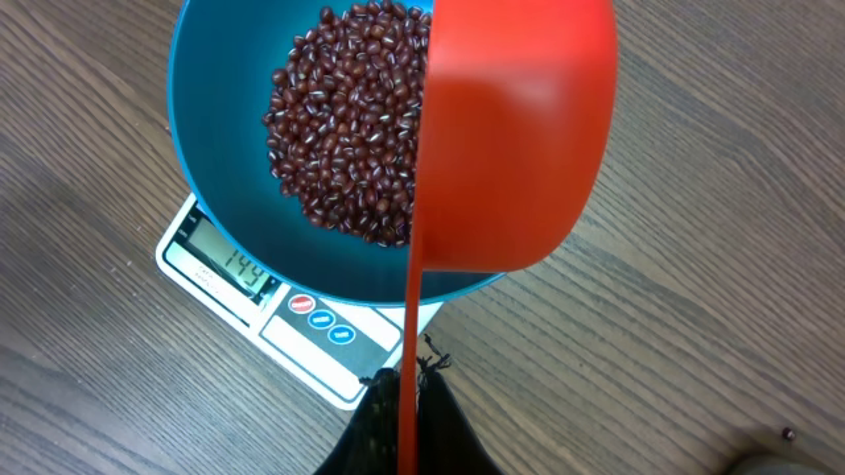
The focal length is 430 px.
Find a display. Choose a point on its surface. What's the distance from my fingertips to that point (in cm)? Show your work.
Where the fingertips would meet: pixel (418, 392), depth ≈ 9.5 cm
Display: pixel (233, 264), depth ≈ 24.7 cm
Forward = object depth - fingertip depth = 24.7 - 9.5 = 15.2 cm
Right of the fingertips ≈ -10.7 cm
Down from the fingertips ≈ -1.8 cm
Distance = √(forward² + right² + down²) = √(15.2² + (-10.7)² + (-1.8)²) = 18.7 cm
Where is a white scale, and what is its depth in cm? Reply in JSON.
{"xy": [333, 341], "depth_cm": 24.3}
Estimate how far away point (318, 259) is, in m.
0.186
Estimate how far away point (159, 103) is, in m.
0.265
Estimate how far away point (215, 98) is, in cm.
18.1
